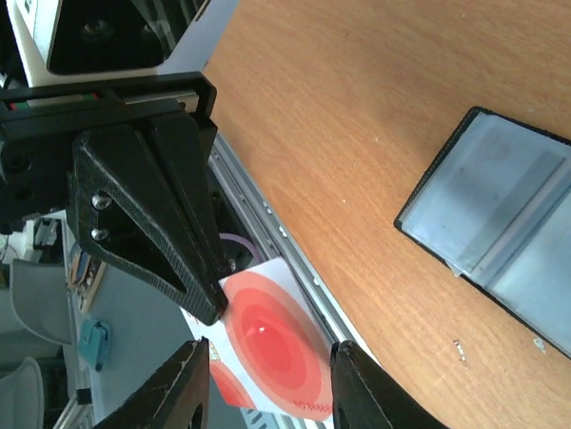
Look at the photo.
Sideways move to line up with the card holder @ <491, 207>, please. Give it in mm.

142 mm to the right

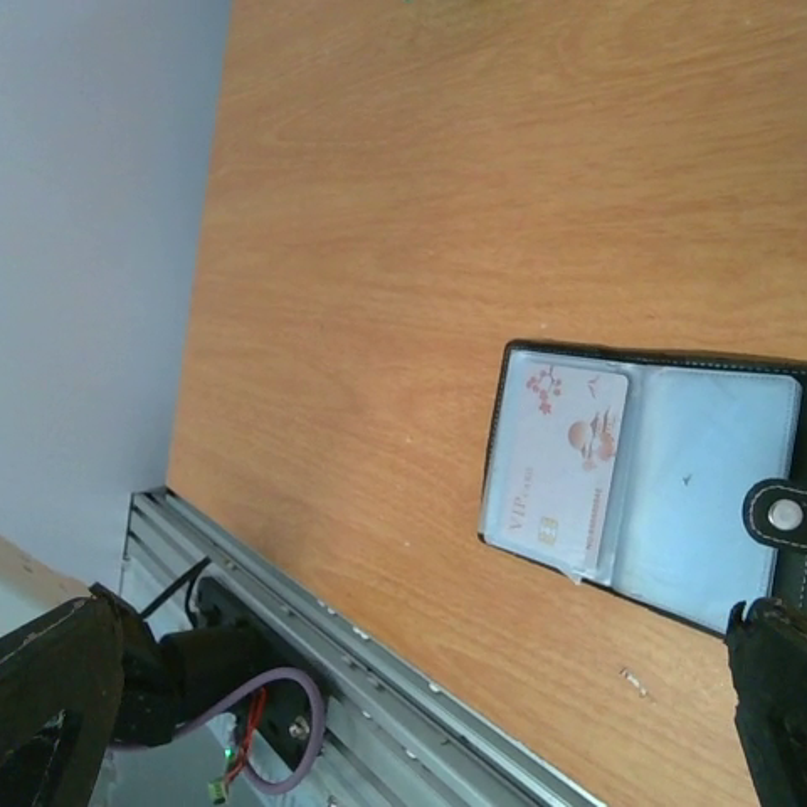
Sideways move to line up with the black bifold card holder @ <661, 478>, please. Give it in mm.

95 mm to the right

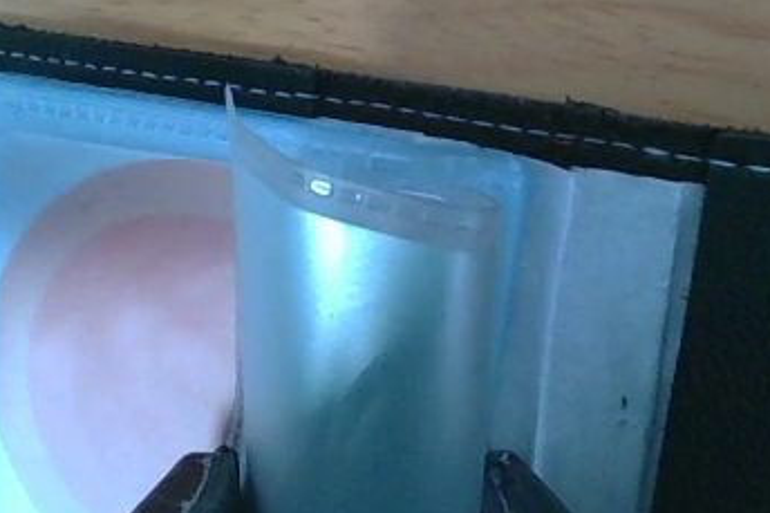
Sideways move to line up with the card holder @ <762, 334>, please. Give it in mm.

38 mm to the right

